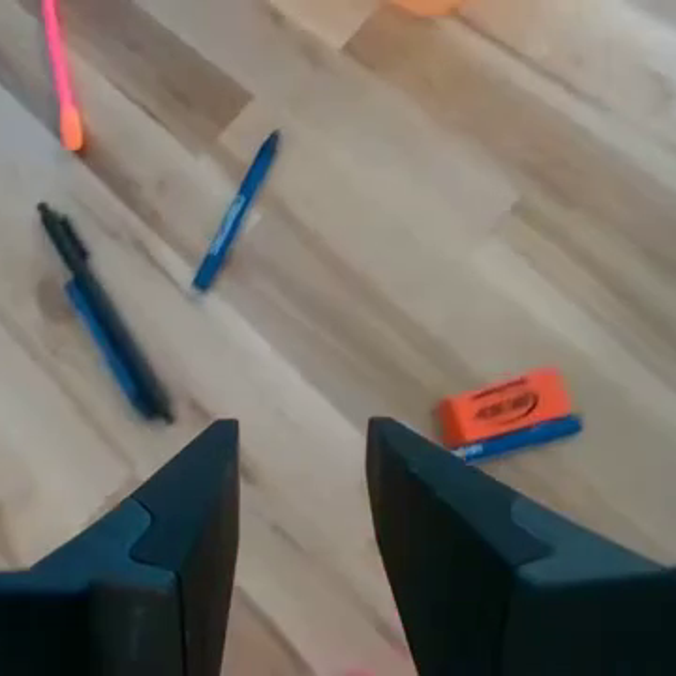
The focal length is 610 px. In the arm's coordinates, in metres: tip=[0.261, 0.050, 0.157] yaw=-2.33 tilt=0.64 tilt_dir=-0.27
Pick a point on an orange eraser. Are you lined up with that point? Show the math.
Orange eraser: pixel (502, 406)
Where the gripper would land if lowered straight down: (402, 452)
Error right in the picture: about 0.042 m
Error up in the picture: about 0.019 m
Picture right, in the arm's axes = (cos(yaw), sin(yaw)) = (cos(-2.33), sin(-2.33)) = (-0.688, -0.725)
Picture up, in the arm's axes = (-sin(yaw), cos(yaw)) = (0.725, -0.688)
Move = error right * picture right + error up * picture up = 0.042 * (-0.688, -0.725) + 0.019 * (0.725, -0.688) = (-0.015, -0.044) m
Target = tip + move = (0.261, 0.050) + (-0.015, -0.044) = (0.246, 0.006) m
Length of the move = sqrt((-0.015)^2 + (-0.044)^2) = 0.046 m
Lined up (within 0.02 m)? 0.046 >= 0.02, so no
